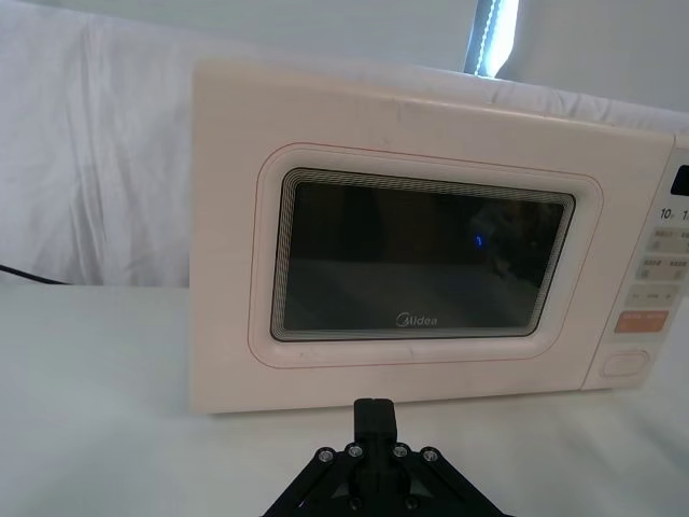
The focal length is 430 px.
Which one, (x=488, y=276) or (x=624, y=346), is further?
(x=624, y=346)

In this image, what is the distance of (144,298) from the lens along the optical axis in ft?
1.641

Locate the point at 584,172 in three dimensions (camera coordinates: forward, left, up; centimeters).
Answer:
(31.3, -17.4, 6.3)

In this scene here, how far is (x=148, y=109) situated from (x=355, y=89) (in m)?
0.375

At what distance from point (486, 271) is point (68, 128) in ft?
1.643

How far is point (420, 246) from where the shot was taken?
0.308 m

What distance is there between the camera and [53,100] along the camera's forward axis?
49.1 cm

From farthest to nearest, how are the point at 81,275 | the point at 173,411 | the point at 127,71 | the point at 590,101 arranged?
1. the point at 590,101
2. the point at 81,275
3. the point at 127,71
4. the point at 173,411

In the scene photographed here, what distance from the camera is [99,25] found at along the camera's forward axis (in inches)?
19.04

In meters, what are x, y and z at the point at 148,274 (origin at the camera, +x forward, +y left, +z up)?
(0.585, 0.276, -0.022)

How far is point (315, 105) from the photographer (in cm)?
24.5

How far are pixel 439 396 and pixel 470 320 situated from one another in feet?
0.237

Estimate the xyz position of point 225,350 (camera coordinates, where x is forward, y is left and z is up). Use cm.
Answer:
(29.3, 8.5, -6.4)

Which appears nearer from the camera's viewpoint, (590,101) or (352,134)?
(352,134)

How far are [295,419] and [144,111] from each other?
411mm

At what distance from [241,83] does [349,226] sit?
0.110 metres

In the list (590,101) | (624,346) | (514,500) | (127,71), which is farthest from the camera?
(590,101)

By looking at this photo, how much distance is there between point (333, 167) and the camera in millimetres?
264

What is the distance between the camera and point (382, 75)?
56.9 centimetres

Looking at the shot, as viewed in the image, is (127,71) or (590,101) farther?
(590,101)

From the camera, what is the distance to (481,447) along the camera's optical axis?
1.086 ft

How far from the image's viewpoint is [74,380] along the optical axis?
35.0 centimetres

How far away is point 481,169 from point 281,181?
0.444 feet
